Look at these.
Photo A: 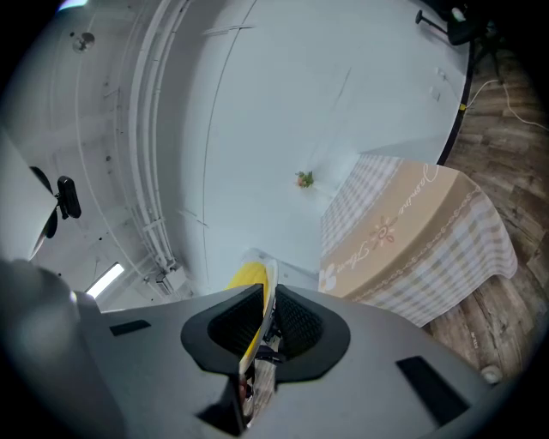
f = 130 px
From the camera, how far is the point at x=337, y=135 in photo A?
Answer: 2.4 ft.
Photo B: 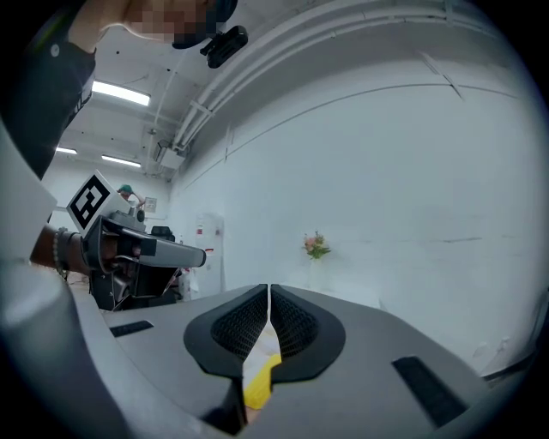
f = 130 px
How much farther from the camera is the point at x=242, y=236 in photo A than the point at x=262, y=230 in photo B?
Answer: 1.5 ft.
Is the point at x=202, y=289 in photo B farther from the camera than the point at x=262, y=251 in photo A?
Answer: No.
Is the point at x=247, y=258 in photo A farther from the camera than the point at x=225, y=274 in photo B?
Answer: Yes.
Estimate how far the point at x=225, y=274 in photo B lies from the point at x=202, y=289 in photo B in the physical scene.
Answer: 1.0 ft.
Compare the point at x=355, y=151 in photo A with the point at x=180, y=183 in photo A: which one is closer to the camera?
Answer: The point at x=355, y=151 in photo A.
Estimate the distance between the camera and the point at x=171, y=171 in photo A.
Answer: 4.8 ft.
